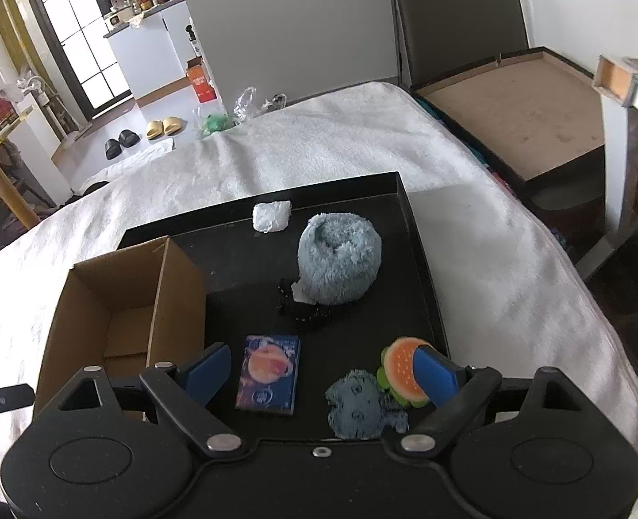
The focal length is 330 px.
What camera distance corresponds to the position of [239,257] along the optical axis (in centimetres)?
39.7

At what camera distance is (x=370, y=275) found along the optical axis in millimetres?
297

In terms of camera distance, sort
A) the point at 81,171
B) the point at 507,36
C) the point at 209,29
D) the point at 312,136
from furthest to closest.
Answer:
the point at 81,171 → the point at 209,29 → the point at 507,36 → the point at 312,136

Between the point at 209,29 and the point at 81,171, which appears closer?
the point at 209,29

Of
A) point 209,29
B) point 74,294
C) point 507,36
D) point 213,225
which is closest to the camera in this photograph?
point 74,294

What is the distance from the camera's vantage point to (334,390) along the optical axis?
261 mm

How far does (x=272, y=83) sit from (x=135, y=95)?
5.247ft

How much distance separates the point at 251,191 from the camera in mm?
485

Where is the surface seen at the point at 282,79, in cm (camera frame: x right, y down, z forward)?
(-17.4, -85.6, 139.2)

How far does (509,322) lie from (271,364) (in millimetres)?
226

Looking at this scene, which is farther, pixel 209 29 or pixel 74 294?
pixel 209 29

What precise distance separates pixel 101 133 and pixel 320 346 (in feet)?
9.266

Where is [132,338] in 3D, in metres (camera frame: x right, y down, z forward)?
(-0.221, 0.092, 0.336)

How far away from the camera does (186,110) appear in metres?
1.873

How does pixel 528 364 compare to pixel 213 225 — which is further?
pixel 213 225

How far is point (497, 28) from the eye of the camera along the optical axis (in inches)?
22.76

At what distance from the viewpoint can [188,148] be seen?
0.615 metres

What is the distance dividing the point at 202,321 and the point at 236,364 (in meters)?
0.055

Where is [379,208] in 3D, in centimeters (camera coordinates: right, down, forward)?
(7.5, -6.3, 39.9)

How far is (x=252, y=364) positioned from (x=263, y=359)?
0.011 meters

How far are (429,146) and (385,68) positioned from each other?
4.357 feet

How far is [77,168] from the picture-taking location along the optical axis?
187.8 centimetres

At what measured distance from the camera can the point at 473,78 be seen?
56.8 cm
